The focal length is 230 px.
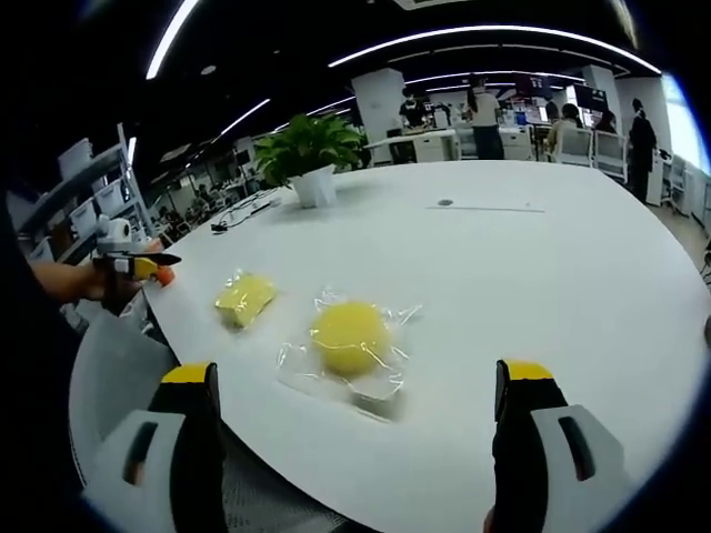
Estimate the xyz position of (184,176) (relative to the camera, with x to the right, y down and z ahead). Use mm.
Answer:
(-4544, -2294, 4626)

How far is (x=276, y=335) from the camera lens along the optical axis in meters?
0.303

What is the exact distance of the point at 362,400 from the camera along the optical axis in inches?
7.72

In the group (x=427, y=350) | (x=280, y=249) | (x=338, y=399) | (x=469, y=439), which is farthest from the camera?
(x=280, y=249)

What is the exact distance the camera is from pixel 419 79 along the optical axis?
14.606 ft

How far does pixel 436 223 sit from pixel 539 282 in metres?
0.254

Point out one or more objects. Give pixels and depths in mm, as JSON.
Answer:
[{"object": "squarish block", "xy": [244, 297], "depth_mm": 342}, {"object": "potted green plant", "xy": [311, 154], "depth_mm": 682}, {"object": "round block", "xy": [347, 337], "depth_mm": 221}]

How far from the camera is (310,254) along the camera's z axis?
49.0cm

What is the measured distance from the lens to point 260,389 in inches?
9.01

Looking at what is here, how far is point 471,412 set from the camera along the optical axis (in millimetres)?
153

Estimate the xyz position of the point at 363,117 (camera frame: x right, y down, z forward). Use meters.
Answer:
(0.158, -3.459, 4.781)

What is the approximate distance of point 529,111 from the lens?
1.885 metres

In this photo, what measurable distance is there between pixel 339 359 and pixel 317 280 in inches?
7.85

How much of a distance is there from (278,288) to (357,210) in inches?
13.46

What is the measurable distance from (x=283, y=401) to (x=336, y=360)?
3.05 inches

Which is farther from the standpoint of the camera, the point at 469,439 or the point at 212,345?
the point at 212,345

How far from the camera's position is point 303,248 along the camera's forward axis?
53.0cm
